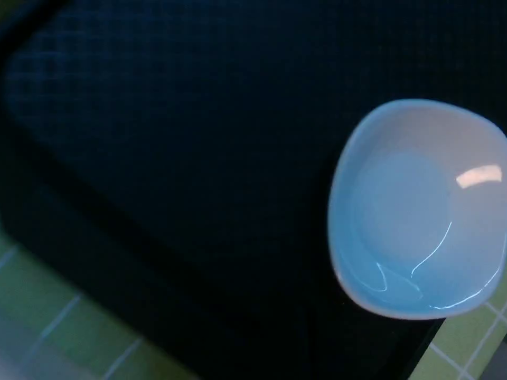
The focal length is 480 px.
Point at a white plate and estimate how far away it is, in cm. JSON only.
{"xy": [421, 211], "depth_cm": 31.3}
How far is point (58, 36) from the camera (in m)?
0.248
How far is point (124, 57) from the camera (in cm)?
25.6
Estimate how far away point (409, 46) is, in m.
0.313
